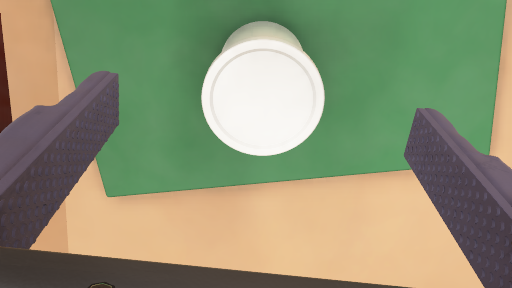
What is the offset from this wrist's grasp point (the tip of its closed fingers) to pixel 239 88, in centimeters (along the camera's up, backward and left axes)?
(2.1, -7.3, 1.4)

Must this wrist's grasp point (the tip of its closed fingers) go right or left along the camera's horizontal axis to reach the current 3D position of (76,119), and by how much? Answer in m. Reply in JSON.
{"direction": "left", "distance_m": 0.064}

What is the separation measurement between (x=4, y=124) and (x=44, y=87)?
97.1 cm

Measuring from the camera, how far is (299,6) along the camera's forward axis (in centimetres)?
34.2

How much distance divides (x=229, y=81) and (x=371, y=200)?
0.209 metres

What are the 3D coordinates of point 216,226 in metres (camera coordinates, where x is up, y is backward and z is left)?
(-0.077, -0.439, 0.037)

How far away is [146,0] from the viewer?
0.341m

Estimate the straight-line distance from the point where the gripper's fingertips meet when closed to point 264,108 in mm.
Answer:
79

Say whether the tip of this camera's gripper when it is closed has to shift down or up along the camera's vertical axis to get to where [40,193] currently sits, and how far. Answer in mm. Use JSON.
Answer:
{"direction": "down", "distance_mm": 26}

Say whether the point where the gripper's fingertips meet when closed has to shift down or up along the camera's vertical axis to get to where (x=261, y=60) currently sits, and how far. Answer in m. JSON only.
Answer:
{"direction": "up", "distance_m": 0.036}

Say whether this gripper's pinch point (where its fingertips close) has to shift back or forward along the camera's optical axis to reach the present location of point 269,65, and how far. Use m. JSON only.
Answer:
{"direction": "forward", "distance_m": 0.067}

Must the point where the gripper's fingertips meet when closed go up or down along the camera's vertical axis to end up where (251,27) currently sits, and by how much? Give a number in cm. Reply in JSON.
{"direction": "up", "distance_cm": 6.9}

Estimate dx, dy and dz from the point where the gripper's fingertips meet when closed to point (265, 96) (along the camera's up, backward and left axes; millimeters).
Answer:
(16, -76, -1)

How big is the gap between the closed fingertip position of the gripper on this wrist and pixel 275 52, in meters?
0.076

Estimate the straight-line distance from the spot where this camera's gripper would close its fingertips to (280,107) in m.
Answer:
0.080

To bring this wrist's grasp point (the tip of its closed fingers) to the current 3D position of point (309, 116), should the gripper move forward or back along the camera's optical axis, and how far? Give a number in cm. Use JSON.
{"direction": "forward", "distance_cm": 8.1}

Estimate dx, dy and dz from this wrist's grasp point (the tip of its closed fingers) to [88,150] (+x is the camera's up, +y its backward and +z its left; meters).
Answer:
(-0.015, 0.039, 0.065)

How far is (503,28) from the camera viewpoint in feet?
1.143

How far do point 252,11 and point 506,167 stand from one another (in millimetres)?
231

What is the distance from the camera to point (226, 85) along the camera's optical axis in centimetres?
28.1
